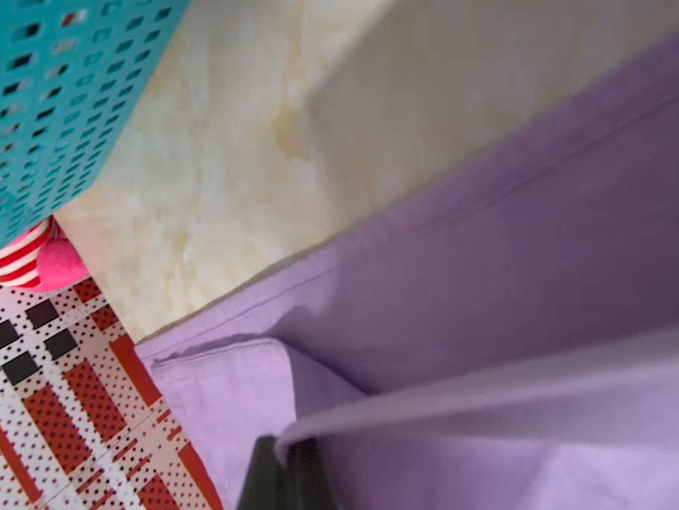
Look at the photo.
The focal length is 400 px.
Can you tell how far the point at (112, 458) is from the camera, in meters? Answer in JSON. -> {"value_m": 0.323}
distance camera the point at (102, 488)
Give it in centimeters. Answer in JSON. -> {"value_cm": 31.2}
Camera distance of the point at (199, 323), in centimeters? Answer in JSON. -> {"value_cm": 23.1}
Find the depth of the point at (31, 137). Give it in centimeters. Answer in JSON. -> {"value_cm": 12.4}
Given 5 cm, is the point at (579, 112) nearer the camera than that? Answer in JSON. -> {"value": false}
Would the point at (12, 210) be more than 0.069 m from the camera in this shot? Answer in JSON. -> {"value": true}
